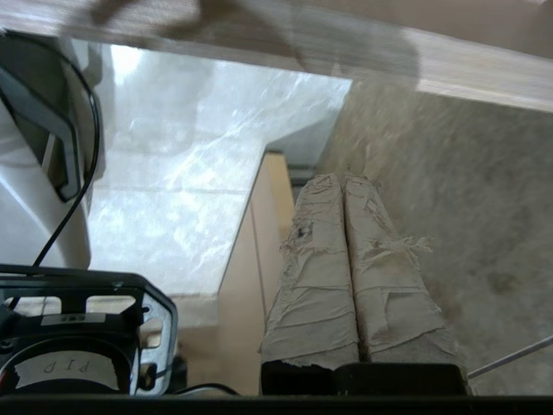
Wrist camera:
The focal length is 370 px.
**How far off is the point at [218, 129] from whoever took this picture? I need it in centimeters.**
Approximately 75.3 centimeters.

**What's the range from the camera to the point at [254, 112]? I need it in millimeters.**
Somewhere near 731 millimeters.

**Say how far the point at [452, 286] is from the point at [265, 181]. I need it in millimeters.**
approx 482 millimeters

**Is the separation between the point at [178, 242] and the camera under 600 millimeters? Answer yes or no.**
no

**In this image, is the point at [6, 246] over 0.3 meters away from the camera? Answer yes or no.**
yes

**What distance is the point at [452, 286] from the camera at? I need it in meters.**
It's roughly 0.427 meters from the lens.

